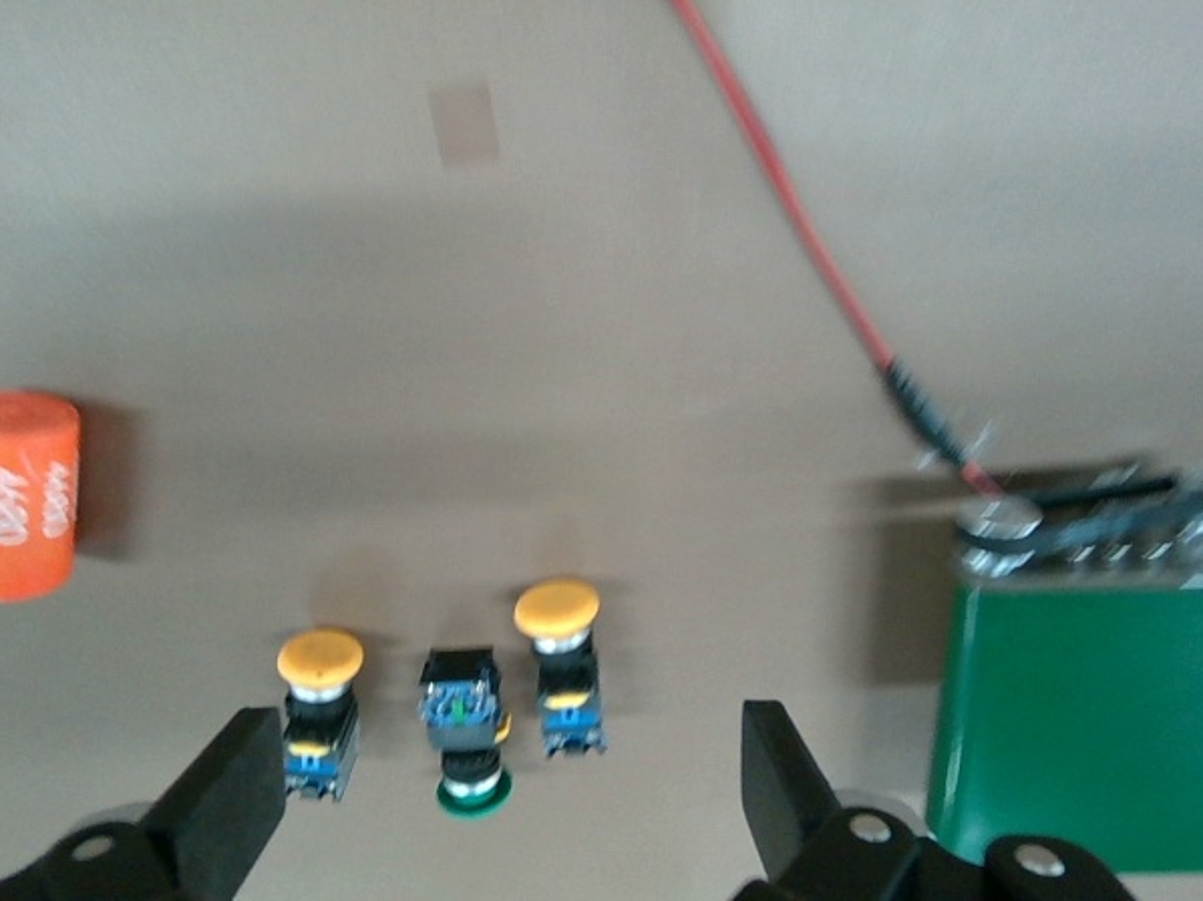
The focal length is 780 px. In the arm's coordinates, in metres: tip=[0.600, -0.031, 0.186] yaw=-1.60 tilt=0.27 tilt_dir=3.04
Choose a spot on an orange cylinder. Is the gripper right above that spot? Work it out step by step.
Orange cylinder: at (11, 443)
Where the gripper would land: (549, 415)
Offset right in the image ~ -0.214 m
Offset up in the image ~ 0.006 m, after correcting for the viewing angle (in raw pixels, the point is below the landing spot)
Image right, in the arm's axes = (cos(yaw), sin(yaw)) = (cos(-1.60), sin(-1.60)) = (-0.029, -1.000)
Image up, in the arm's axes = (-sin(yaw), cos(yaw)) = (1.000, -0.029)
Move = offset right * image right + offset up * image up = -0.214 * (-0.029, -1.000) + 0.006 * (1.000, -0.029) = (0.012, 0.214) m
Target = tip + move = (0.600, -0.031) + (0.012, 0.214) = (0.612, 0.183) m
Distance to move = sqrt(0.012**2 + 0.214**2) = 0.214 m
Lined up (within 0.02 m)? 0.214 >= 0.02, so no
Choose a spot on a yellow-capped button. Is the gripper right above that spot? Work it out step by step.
Yellow-capped button: at (562, 608)
Where the gripper would land: (549, 415)
Offset right in the image ~ 0.004 m
Offset up in the image ~ -0.085 m
Image right, in the arm's axes = (cos(yaw), sin(yaw)) = (cos(-1.60), sin(-1.60)) = (-0.029, -1.000)
Image up, in the arm's axes = (-sin(yaw), cos(yaw)) = (1.000, -0.029)
Move = offset right * image right + offset up * image up = 0.004 * (-0.029, -1.000) + (-0.085) * (1.000, -0.029) = (-0.085, -0.002) m
Target = tip + move = (0.600, -0.031) + (-0.085, -0.002) = (0.515, -0.033) m
Distance to move = sqrt((-0.085)**2 + (-0.002)**2) = 0.085 m
Lined up (within 0.02 m)? 0.085 >= 0.02, so no
